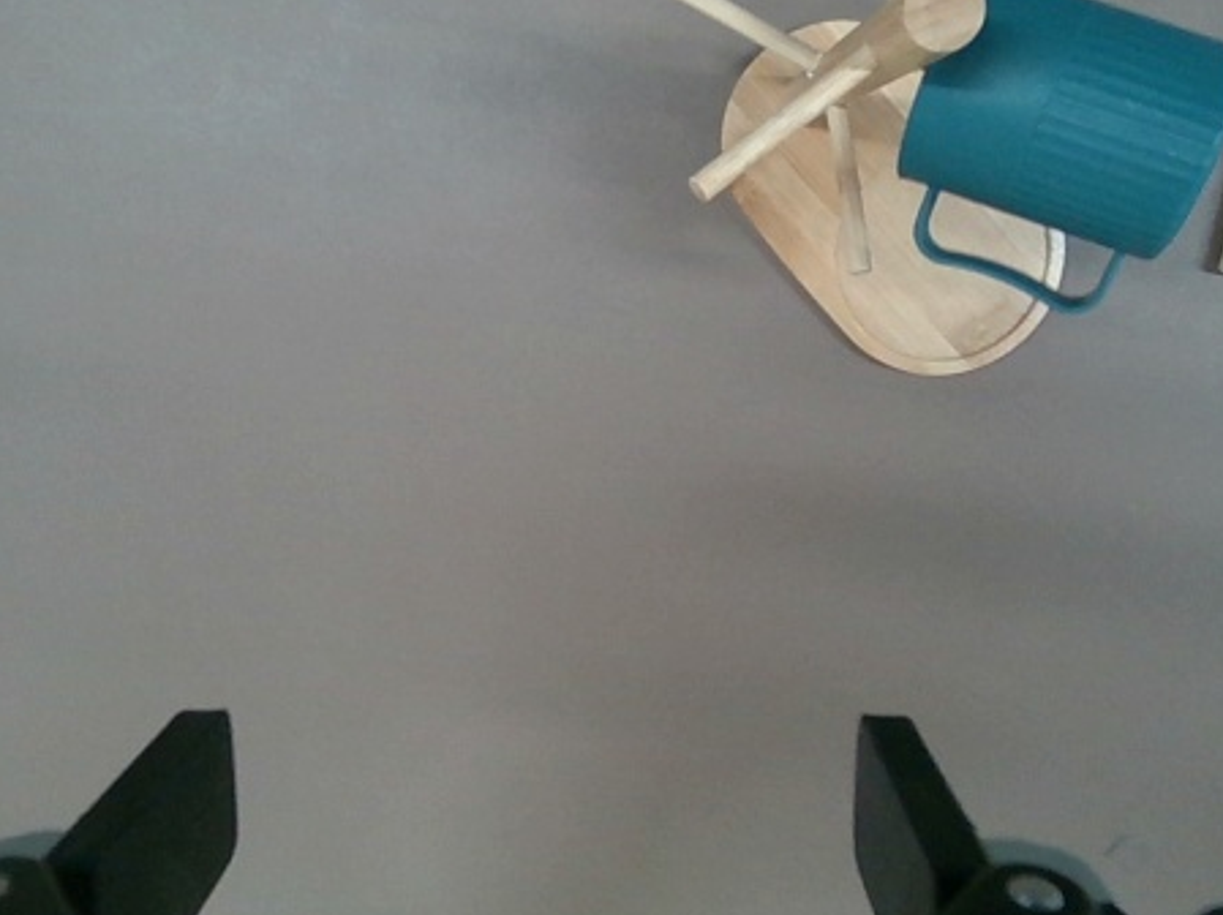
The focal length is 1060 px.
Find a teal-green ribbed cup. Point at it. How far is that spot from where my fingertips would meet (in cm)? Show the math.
Where the fingertips would meet: pixel (544, 778), depth ≈ 16.4 cm
Teal-green ribbed cup: pixel (1082, 121), depth ≈ 34.4 cm
Ahead = object depth − fingertip depth = 34.4 − 16.4 = 18.0 cm
Right of the fingertips ≈ 16.5 cm
Down from the fingertips ≈ -14.7 cm
Distance = √(ahead² + right² + down²) = √(18.0² + 16.5² + (-14.7)²) = 28.5 cm
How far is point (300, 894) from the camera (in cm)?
67.5
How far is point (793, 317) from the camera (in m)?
0.608
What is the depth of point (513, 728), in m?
0.652
